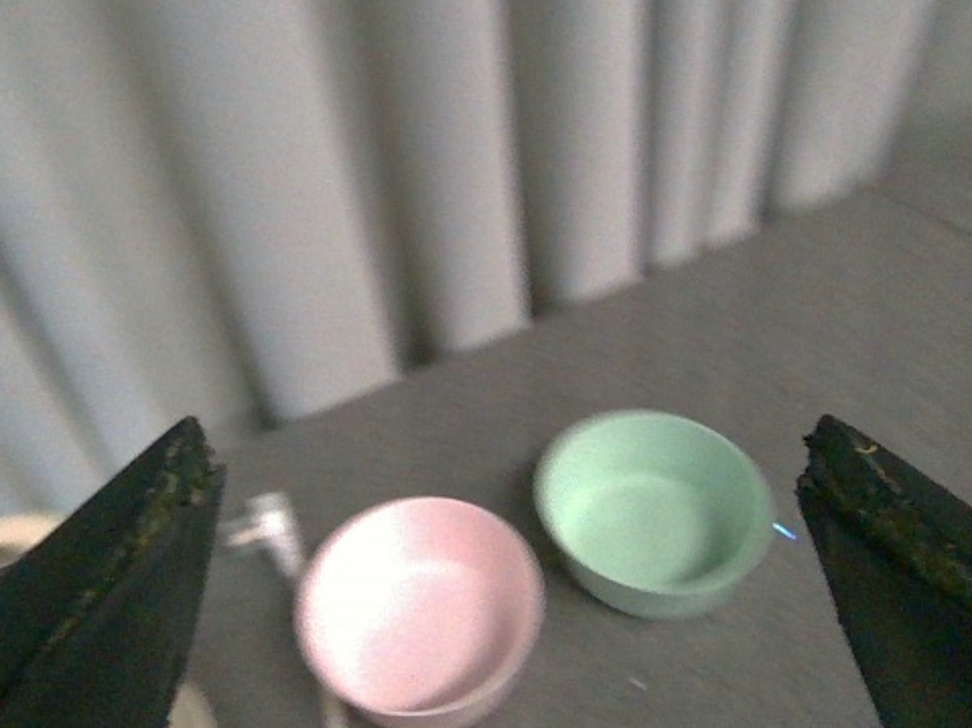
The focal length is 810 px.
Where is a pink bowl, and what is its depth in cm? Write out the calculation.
Pixel: (423, 609)
Opposite edges: (321, 543), (517, 674)
Size in the image = sqrt((517 - 321)**2 + (674 - 543)**2) = 236 px
True size ~ 12.3 cm
Depth = focal length * true size / size in the image = 810 * 12.3 / 236 = 42.2 cm
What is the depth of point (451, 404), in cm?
58.8
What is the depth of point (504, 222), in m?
0.549
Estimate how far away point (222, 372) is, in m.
0.566
